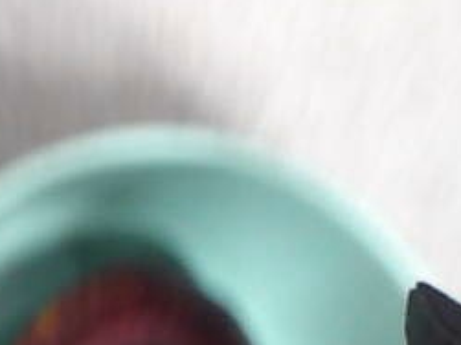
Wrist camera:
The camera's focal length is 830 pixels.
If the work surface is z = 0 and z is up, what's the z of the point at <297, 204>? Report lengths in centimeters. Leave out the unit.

4.0

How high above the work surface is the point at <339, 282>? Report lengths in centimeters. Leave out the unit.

3.3

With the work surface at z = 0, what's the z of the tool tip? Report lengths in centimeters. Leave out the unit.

9.1

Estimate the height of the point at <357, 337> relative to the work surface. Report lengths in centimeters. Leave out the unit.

3.1

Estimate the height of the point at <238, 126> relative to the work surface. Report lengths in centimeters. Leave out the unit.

0.0

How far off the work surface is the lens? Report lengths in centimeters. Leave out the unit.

21.6

